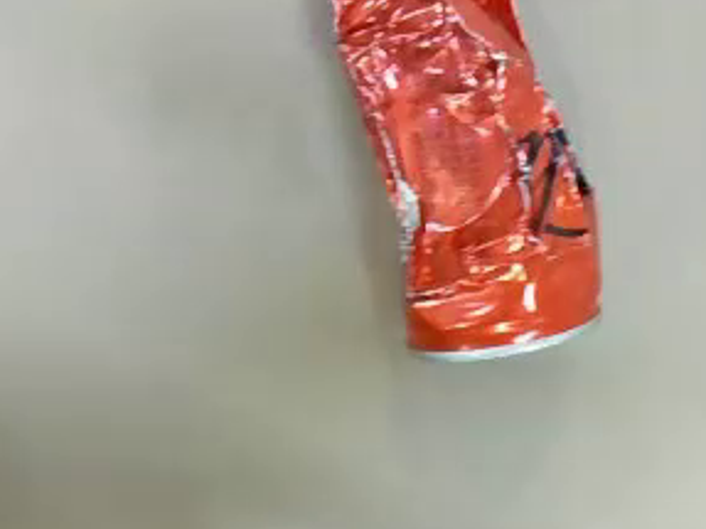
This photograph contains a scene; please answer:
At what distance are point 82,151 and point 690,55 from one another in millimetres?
173

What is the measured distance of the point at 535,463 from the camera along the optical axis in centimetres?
26.0

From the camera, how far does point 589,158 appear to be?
0.814 ft

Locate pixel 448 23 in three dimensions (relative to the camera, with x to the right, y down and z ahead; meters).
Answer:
(0.021, -0.055, 0.197)

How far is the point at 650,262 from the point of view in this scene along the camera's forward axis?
0.26 meters

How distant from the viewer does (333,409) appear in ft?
0.81

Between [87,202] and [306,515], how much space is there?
10.6 centimetres

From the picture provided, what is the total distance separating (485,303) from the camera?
20.2 cm

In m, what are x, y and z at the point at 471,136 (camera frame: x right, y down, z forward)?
(0.027, -0.030, 0.203)

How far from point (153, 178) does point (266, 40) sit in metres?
0.05

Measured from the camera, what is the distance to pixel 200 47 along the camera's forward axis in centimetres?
22.6

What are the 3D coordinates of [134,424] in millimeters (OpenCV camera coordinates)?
(-60, 42, 237)

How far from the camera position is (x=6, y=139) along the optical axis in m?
0.22

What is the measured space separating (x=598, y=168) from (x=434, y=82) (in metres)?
0.07

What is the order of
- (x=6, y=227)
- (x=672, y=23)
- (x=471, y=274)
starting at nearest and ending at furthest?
(x=471, y=274) → (x=6, y=227) → (x=672, y=23)

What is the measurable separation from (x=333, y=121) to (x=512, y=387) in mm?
92

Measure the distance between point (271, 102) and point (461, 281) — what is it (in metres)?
0.07

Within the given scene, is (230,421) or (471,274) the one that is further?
(230,421)

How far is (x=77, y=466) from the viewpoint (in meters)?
0.24

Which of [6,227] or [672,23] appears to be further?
[672,23]

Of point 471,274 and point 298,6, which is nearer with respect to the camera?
point 471,274

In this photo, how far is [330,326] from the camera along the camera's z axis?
0.24 m

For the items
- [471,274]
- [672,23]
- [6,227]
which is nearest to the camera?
[471,274]
